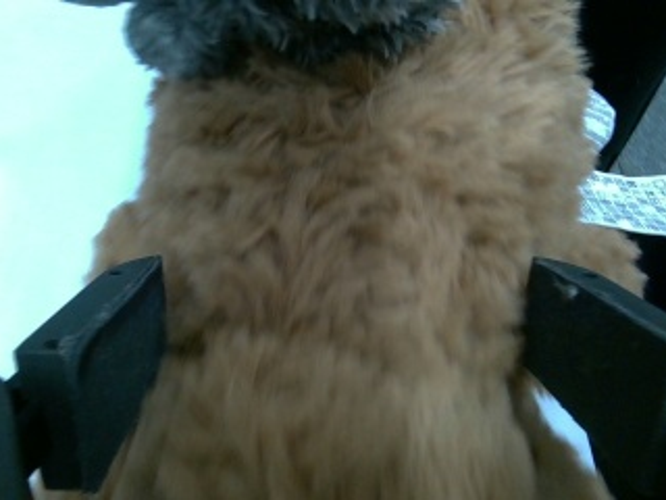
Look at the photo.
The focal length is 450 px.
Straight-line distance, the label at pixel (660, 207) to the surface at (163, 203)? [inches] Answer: They're about 6.6 in apart.
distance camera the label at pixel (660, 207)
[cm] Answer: The depth is 16.5 cm.
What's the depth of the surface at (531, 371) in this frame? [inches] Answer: Its depth is about 3.7 in.
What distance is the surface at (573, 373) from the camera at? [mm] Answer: The surface at (573, 373) sits about 83 mm away.
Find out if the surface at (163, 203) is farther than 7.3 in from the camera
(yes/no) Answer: no
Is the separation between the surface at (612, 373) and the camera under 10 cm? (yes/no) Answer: yes
